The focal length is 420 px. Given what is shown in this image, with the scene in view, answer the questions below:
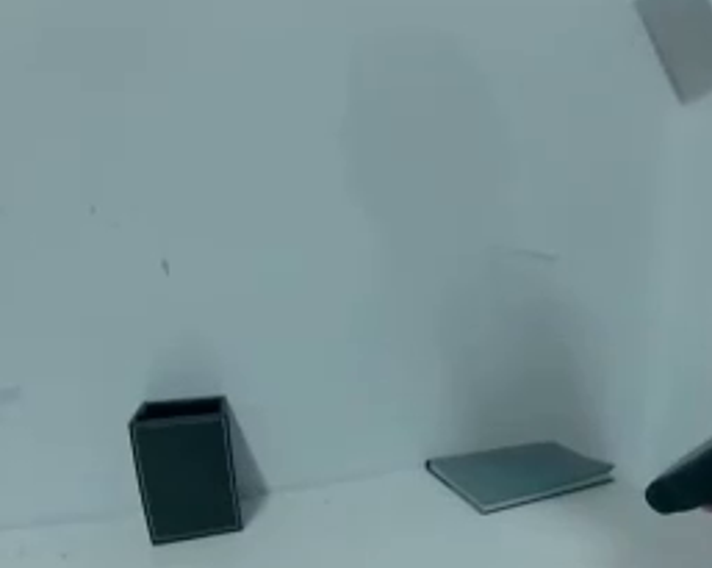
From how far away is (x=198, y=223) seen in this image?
498 mm

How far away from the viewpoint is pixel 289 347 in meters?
0.52

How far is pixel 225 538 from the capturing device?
1.261 ft

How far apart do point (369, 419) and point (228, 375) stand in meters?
0.18

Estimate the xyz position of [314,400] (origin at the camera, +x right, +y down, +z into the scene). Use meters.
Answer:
(-0.054, 0.137, 0.517)

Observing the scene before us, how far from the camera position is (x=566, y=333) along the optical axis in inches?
25.00

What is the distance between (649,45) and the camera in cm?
74.9

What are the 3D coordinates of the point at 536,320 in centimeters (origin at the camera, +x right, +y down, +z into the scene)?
(27.5, 4.7, 61.9)

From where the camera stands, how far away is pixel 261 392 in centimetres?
50.2

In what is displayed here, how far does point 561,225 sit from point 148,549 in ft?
2.29

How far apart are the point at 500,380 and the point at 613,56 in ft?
2.18

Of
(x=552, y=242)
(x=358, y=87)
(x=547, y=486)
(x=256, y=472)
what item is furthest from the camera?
(x=552, y=242)

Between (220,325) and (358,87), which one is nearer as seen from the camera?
(220,325)

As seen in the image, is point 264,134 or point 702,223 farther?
point 702,223

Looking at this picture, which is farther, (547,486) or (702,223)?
(702,223)

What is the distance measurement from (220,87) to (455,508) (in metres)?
0.55

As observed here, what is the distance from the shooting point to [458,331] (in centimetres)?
57.8

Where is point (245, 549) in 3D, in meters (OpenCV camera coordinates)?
(-0.122, 0.238, 0.363)

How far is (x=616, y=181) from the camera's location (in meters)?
0.69

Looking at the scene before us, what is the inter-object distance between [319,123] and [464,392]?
39.6cm

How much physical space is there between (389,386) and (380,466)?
110 millimetres

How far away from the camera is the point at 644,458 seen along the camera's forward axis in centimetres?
68.6

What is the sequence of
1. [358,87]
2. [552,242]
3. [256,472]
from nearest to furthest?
[256,472] → [358,87] → [552,242]
